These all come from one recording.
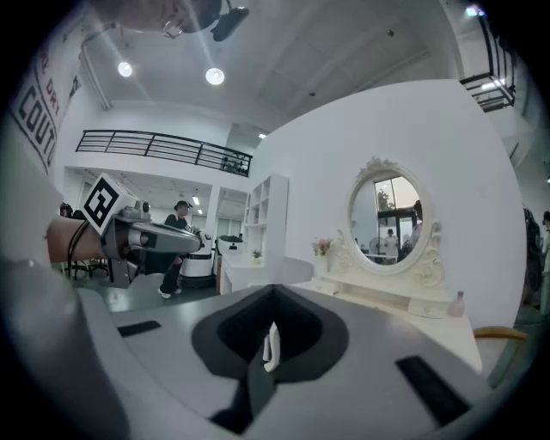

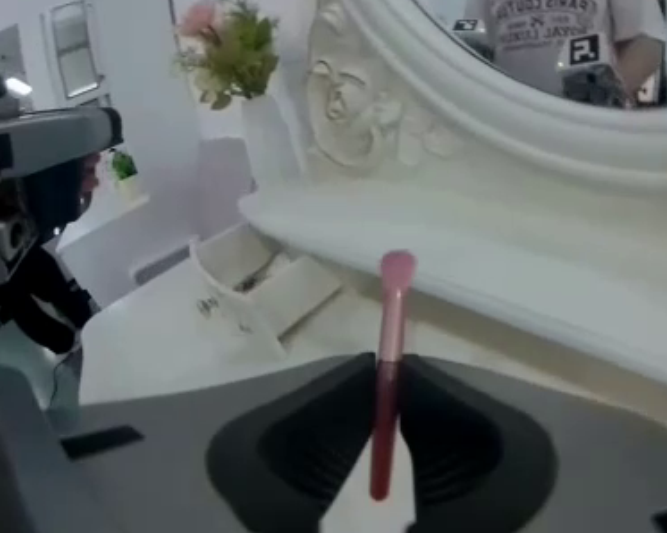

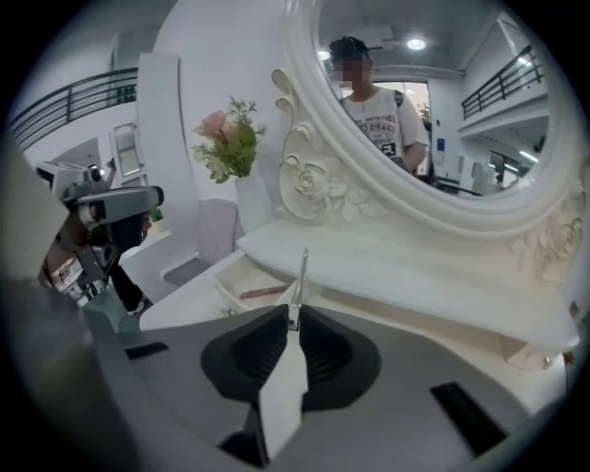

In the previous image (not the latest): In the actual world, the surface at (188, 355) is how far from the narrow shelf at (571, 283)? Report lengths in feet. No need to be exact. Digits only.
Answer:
1
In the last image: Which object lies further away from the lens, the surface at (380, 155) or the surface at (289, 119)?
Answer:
surface at (289, 119)
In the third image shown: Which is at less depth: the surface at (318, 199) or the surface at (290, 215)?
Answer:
surface at (318, 199)
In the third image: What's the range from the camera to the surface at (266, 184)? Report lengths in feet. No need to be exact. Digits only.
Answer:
1
